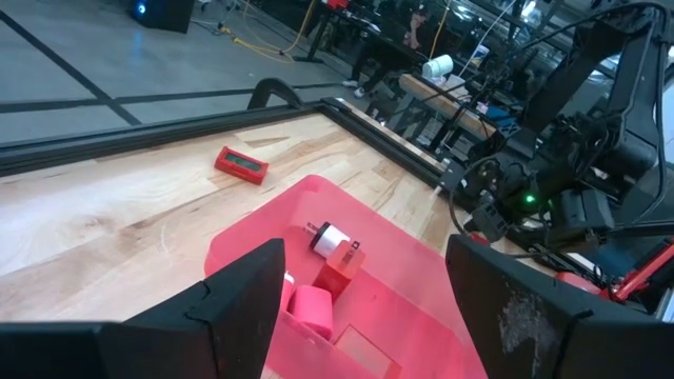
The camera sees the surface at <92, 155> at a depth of 1.1 ft.
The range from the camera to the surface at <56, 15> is 8.6 ft.
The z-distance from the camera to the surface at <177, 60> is 9.7 ft.
